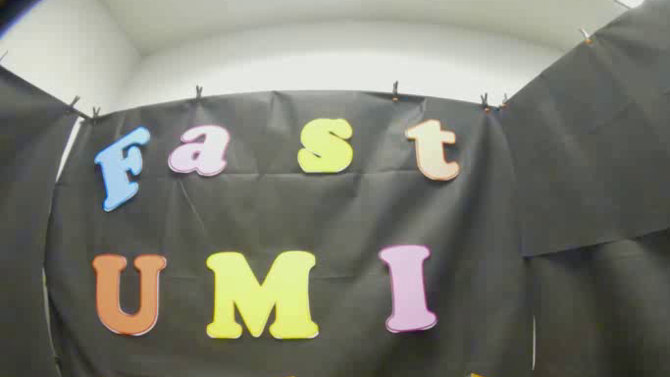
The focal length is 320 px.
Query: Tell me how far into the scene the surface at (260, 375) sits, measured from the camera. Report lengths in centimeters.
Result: 76.8 cm.
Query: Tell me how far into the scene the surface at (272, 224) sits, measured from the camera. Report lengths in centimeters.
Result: 100.7 cm.
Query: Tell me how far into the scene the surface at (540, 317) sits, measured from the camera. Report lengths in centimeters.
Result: 78.4 cm.
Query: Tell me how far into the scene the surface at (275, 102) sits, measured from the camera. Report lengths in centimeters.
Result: 124.2 cm.
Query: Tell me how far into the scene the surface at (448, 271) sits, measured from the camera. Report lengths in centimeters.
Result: 93.8 cm.
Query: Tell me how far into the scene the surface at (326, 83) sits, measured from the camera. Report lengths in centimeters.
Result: 137.3 cm.
